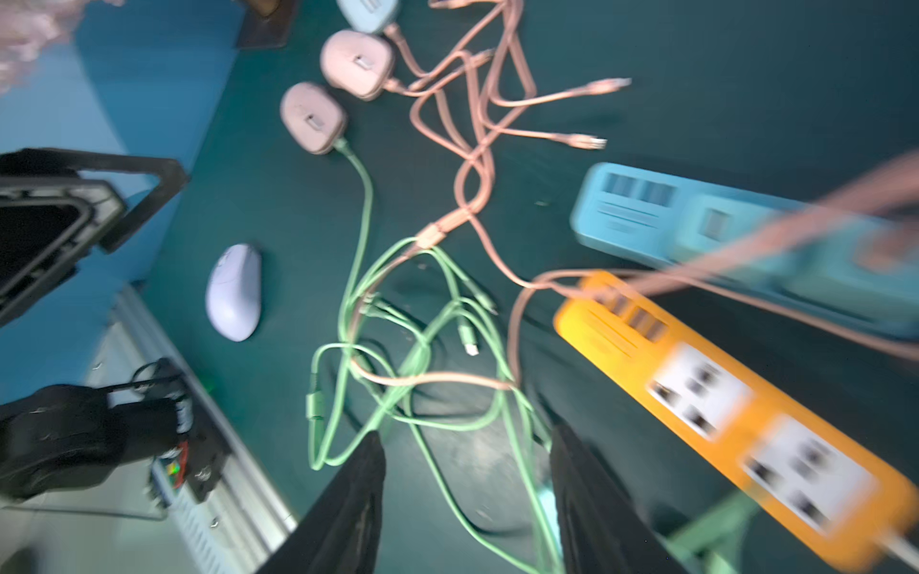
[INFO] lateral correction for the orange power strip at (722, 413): Right.
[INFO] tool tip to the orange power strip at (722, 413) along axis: 2.3 inches.
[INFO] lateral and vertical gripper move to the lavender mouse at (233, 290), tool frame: 10.7 inches left, then 4.0 inches down.
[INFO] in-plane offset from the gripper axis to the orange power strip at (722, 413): 5.4 inches right, then 2.0 inches down.
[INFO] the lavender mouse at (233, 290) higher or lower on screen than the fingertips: Higher.
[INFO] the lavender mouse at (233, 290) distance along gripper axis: 10.4 inches.
